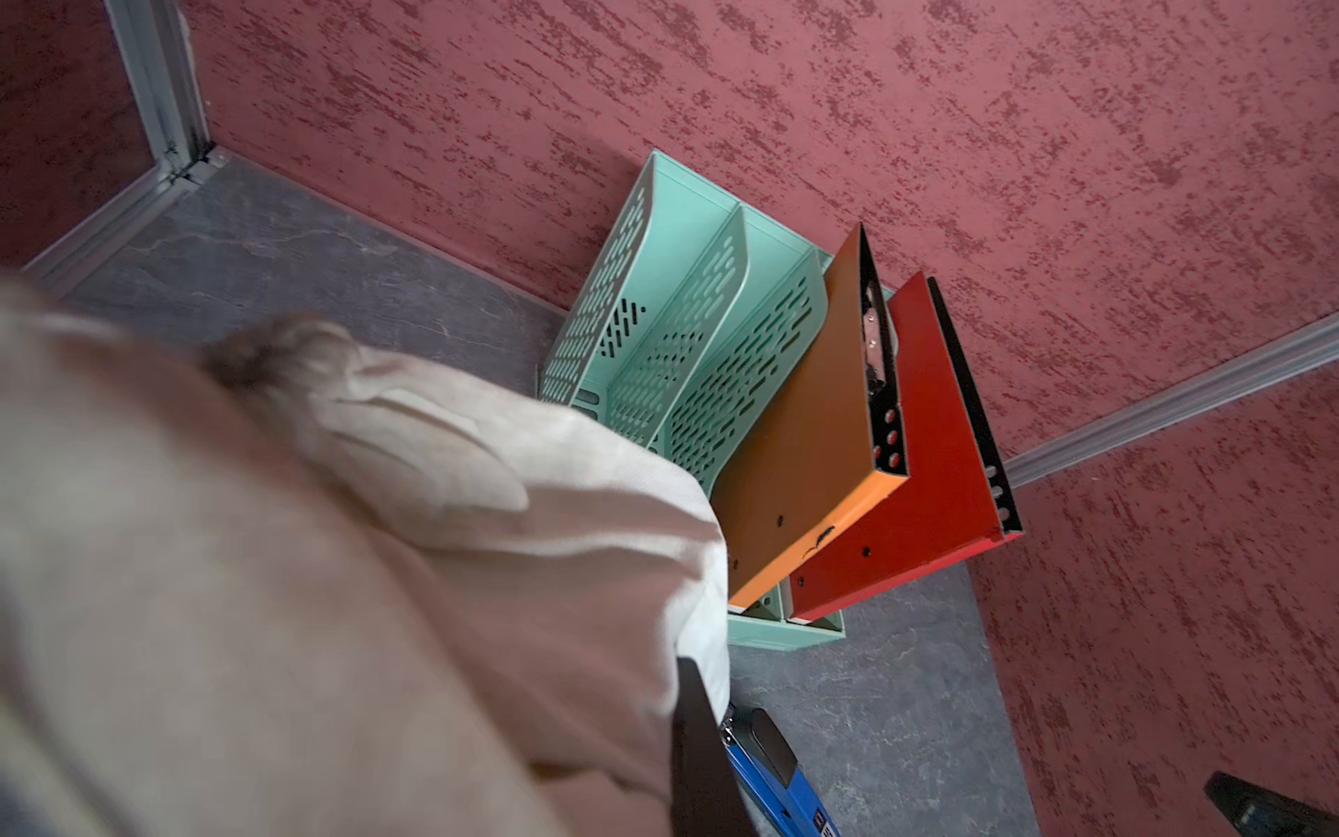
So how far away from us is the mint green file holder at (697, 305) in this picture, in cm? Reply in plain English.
About 40.3 centimetres.
